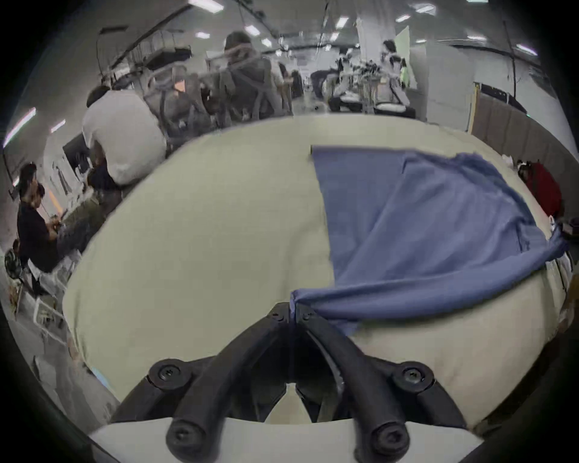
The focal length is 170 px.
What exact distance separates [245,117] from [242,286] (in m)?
1.299

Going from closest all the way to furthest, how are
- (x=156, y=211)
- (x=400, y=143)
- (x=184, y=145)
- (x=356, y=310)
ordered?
(x=356, y=310)
(x=156, y=211)
(x=400, y=143)
(x=184, y=145)

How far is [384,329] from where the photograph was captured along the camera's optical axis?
5.24 inches

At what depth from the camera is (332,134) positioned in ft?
1.684

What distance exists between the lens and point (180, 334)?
0.500ft

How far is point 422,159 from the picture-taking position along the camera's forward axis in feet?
0.972

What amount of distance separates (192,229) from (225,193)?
0.345 feet

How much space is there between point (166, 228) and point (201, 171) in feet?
0.809

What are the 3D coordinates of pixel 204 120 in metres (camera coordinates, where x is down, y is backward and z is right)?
(-0.997, -1.197, -0.758)

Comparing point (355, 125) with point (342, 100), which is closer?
point (355, 125)

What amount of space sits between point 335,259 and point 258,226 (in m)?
0.122

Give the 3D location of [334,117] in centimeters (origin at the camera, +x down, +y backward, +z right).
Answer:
(-56.5, -70.7, 22.1)

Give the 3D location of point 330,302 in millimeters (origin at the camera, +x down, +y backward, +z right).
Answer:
(58, -131, 34)

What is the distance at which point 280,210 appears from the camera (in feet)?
0.886

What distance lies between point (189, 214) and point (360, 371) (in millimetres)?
361

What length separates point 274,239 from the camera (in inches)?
9.09

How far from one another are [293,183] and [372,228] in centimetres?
17.6

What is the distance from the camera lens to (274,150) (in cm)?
46.4

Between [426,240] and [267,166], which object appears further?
[267,166]

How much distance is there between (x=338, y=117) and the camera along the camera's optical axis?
705 mm

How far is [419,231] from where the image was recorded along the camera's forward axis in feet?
0.591

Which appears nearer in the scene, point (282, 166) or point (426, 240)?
point (426, 240)

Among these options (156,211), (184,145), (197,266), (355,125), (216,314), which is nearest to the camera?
(216,314)
